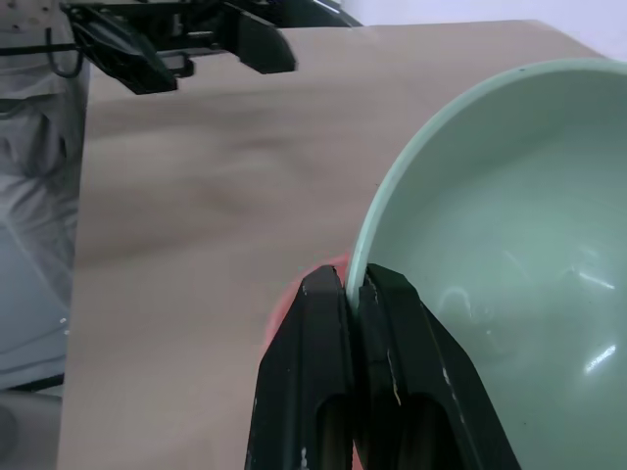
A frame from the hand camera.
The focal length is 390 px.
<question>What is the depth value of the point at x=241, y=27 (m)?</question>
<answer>0.239 meters</answer>
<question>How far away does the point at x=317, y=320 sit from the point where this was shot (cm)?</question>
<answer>6.8 centimeters</answer>
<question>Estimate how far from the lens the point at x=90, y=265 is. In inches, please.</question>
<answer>10.4 inches</answer>
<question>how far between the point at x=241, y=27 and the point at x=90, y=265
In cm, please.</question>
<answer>18.7 centimeters</answer>
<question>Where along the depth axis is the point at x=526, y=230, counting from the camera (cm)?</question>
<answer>12.1 centimeters</answer>
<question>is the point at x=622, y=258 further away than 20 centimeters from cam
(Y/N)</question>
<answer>N</answer>
